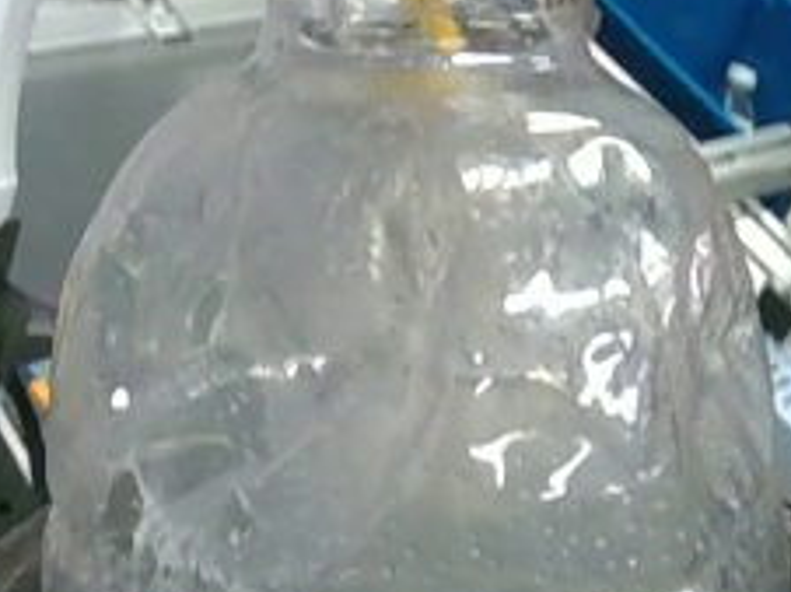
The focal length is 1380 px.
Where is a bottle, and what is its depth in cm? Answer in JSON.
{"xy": [411, 520], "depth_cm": 9.0}
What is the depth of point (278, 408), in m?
0.09
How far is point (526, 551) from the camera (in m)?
0.09
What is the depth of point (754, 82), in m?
1.91
